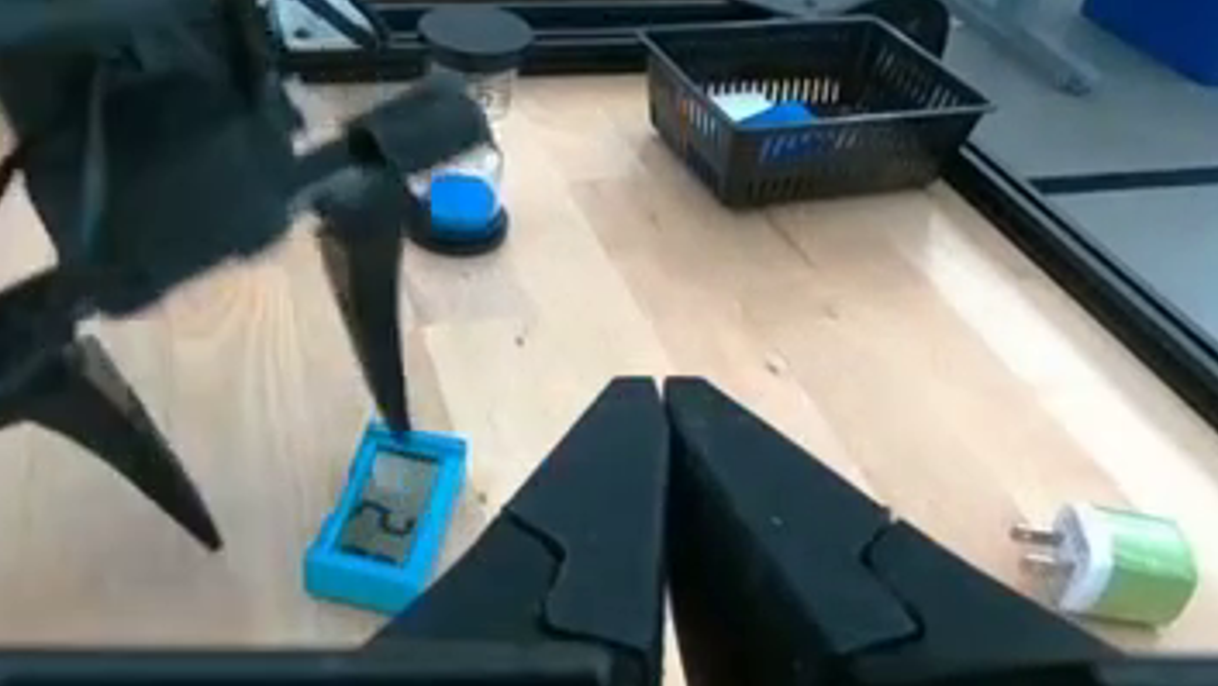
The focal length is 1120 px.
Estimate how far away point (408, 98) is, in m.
0.322
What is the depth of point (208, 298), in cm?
44.3
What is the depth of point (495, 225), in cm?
49.5
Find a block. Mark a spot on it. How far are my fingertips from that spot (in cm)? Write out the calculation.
Where the fingertips would meet: at (654, 420), depth ≈ 10.9 cm
Block: at (388, 518), depth ≈ 34.7 cm
Ahead = object depth - fingertip depth = 34.7 - 10.9 = 23.8 cm
Right of the fingertips ≈ -5.9 cm
Down from the fingertips ≈ 7.1 cm
Distance = √(ahead² + right² + down²) = √(23.8² + (-5.9)² + 7.1²) = 25.5 cm
